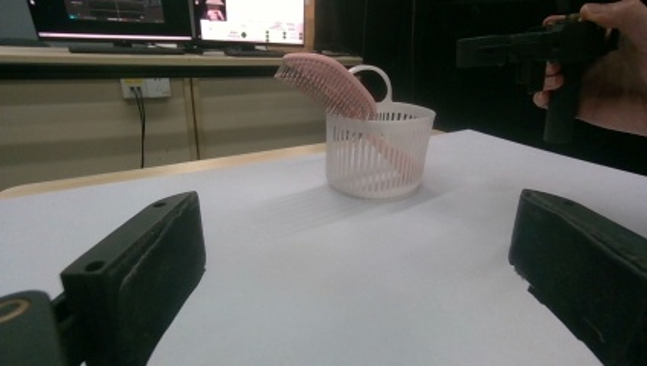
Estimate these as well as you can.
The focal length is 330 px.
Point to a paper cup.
Can't see any paper cup
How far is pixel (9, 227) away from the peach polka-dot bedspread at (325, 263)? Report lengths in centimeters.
Peach polka-dot bedspread not visible
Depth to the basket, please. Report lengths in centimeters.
35.6
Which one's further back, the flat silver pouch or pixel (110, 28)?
Not in view
